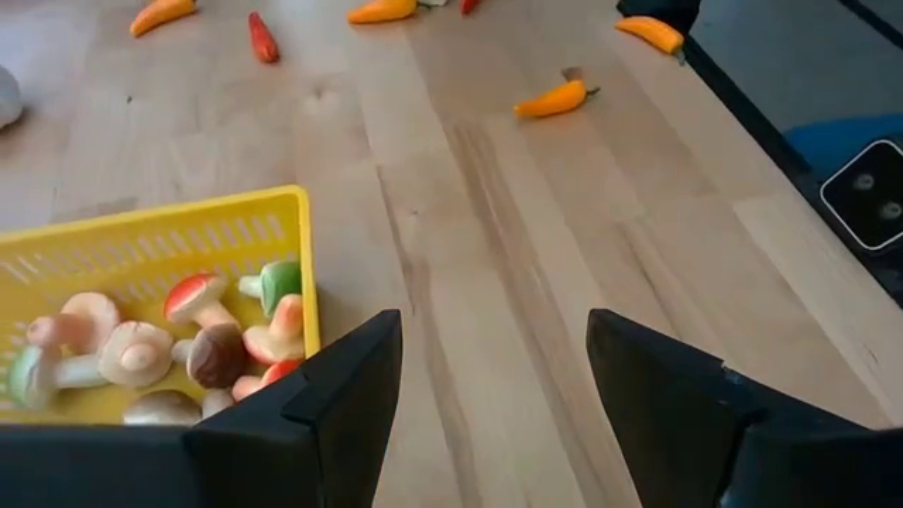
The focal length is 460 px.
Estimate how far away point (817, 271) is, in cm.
23.4
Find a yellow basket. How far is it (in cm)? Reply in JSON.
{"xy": [123, 254], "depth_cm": 19.8}
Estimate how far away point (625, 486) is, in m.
0.184
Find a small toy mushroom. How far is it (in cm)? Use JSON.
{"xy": [212, 354], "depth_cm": 19.0}
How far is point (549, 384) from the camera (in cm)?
20.6
